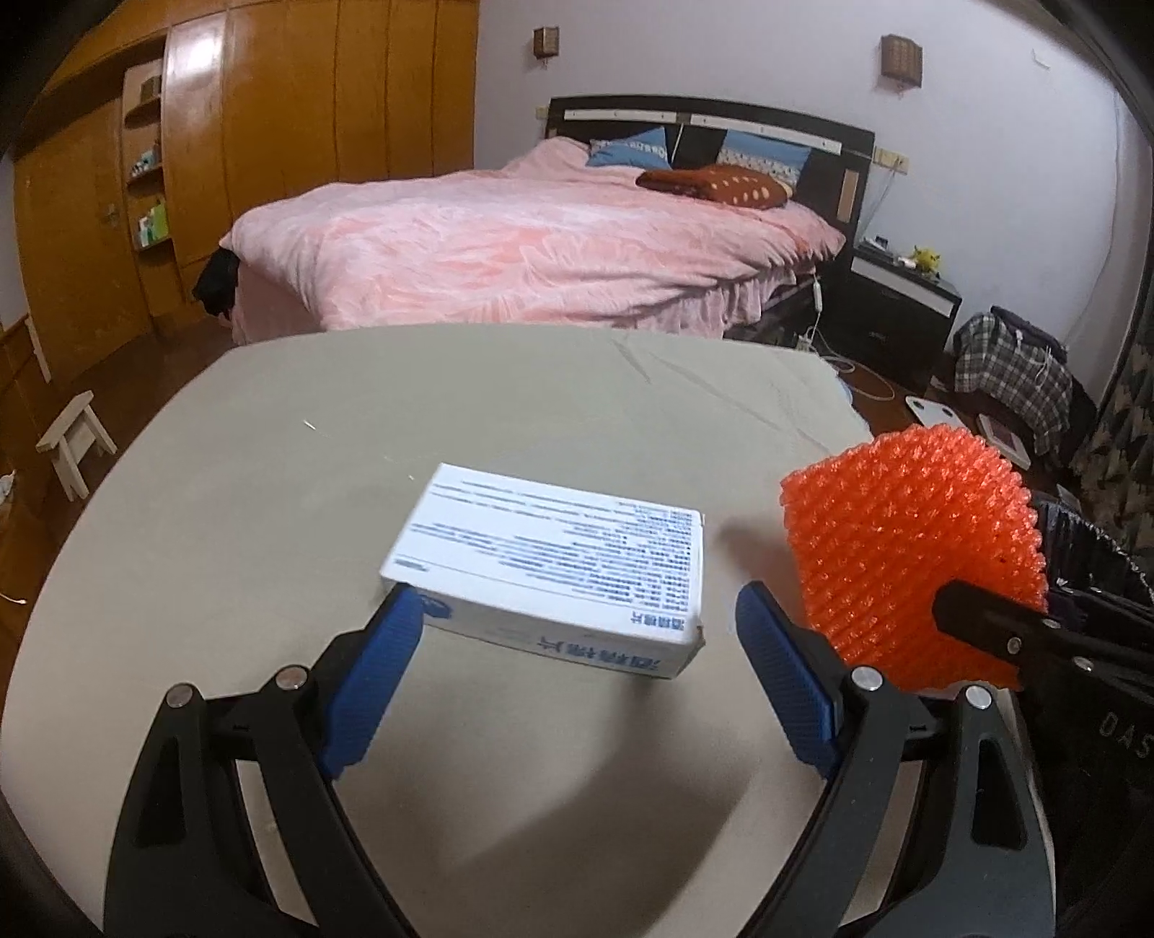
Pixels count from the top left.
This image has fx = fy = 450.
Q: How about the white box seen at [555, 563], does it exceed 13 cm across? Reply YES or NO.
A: NO
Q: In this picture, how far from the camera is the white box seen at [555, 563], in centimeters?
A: The white box seen at [555, 563] sits about 13.8 cm away.
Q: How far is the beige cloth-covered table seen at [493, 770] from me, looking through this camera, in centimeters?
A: I'd estimate 11.3 cm.
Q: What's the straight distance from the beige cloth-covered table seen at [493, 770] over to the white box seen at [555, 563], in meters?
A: Somewhere around 0.070 m.
